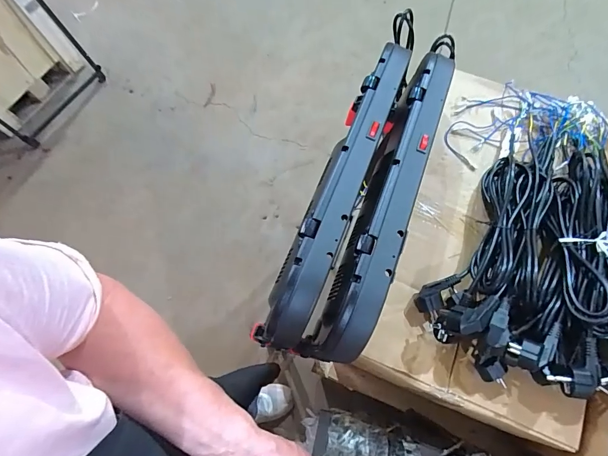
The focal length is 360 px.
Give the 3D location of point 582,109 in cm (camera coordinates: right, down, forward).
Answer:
(47.2, -20.0, 57.3)

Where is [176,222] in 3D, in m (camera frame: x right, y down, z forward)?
(-0.565, -0.023, 1.692)

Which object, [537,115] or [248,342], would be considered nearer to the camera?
[537,115]

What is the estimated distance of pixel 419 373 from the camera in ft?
1.565

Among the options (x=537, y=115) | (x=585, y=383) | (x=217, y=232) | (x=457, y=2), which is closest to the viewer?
(x=585, y=383)

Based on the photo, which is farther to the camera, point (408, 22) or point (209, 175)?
point (209, 175)

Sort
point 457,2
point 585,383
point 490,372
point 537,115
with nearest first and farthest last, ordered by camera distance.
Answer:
point 585,383 < point 490,372 < point 537,115 < point 457,2

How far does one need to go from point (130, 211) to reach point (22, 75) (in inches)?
31.41

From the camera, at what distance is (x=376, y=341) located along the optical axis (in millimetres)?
490

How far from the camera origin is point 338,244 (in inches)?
16.70

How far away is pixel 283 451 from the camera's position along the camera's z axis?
0.403m

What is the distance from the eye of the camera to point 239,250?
5.281ft

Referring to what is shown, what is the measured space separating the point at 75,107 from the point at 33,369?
196.1 centimetres

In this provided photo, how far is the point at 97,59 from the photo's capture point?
203.1cm

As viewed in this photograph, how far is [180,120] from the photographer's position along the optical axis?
1.812 meters

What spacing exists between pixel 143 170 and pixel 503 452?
5.680 ft

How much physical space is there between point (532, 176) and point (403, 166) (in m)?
0.242

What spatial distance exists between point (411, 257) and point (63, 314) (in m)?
0.416

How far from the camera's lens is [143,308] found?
428 millimetres

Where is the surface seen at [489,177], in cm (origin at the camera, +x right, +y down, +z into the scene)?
(30.8, -8.3, 57.4)

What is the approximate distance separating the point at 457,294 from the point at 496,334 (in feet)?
0.277

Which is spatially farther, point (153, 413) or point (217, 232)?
point (217, 232)

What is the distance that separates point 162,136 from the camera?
5.949 ft
